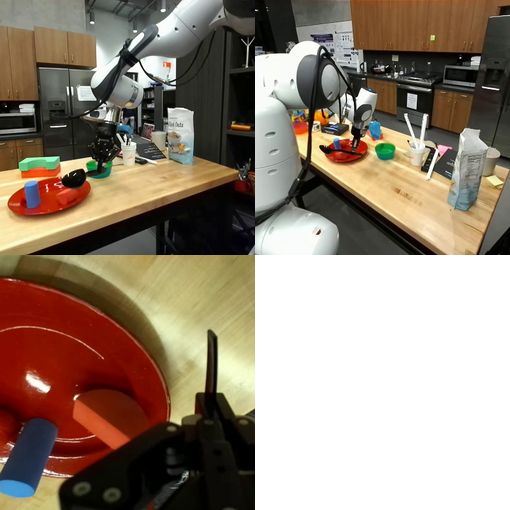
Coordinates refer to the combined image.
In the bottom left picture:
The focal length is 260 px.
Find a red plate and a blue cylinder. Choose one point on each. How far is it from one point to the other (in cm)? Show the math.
Red plate: pixel (41, 351), depth ≈ 24.9 cm
Blue cylinder: pixel (30, 453), depth ≈ 27.5 cm
Difference in the image plane ≈ 10.8 cm
Depth difference = 27.5 - 24.9 = 2.6 cm
Distance = √(difference in the image plane² + depth difference²) = √(10.8² + 2.6²) = 11.1 cm
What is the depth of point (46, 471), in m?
0.349
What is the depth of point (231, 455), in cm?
9.5
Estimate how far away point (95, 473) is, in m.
0.089
